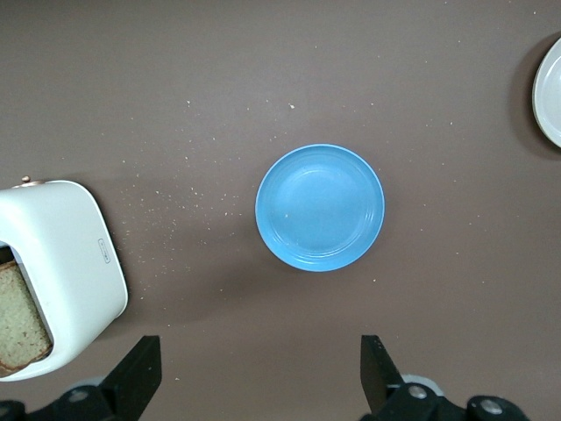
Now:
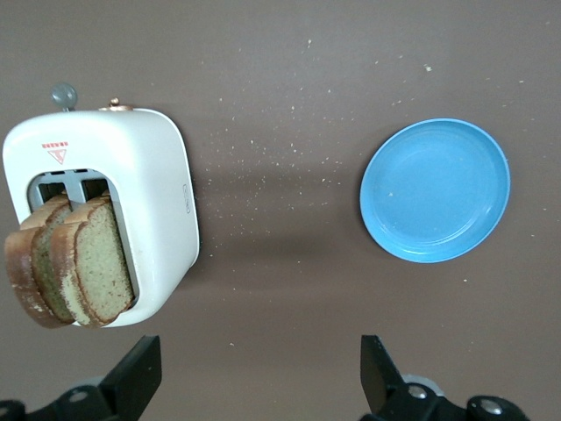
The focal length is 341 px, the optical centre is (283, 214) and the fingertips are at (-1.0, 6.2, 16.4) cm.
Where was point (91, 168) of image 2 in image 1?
out of view
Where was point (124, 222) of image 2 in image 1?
[29, 280]
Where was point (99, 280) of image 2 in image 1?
[5, 333]
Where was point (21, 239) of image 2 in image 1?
out of view
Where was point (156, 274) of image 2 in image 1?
[71, 321]
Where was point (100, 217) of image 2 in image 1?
[5, 279]
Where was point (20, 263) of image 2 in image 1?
out of view
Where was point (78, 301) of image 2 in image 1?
out of view
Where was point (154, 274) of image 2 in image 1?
[68, 321]
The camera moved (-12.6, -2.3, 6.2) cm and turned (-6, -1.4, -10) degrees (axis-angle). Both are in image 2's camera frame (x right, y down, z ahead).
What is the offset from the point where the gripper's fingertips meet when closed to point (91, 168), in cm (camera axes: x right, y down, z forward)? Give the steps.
Same point in image 1: out of view, so can't triangulate
Depth ~ 30.8 cm
Right of the camera ~ -17.5 cm
Down from the camera ~ -4.1 cm
Offset = (right, down, depth) - fingertips = (-17.5, -4.1, 30.8) - (-1.0, 6.2, 16.4) = (-16.5, -10.3, 14.4) cm
Between the fingers? no
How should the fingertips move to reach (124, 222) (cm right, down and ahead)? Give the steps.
Same point in image 1: (29, 280)
Lens distortion: small
With the camera's turn undone = (29, 280) rotated by (6, 1.4, 10) degrees = (39, 200)
Disparity in x = 39 - 124 = -85 px
Pixels from centre = 39 - 283 = -244 px
Depth = (focal length * move right - pixels from centre * move ahead) / disparity = (341 * (-12.6) - (-244) * 6.2) / (-85) = (-4296.6 - (-1512.8)) / (-85) = -2783.8 / (-85) = 32.8 cm
Right of the camera ~ -15.5 cm
Down from the camera ~ 0.8 cm
Offset = (right, down, depth) - fingertips = (-15.5, 0.8, 32.8) - (-1.0, 6.2, 16.4) = (-14.5, -5.4, 16.4) cm
Between the fingers? no
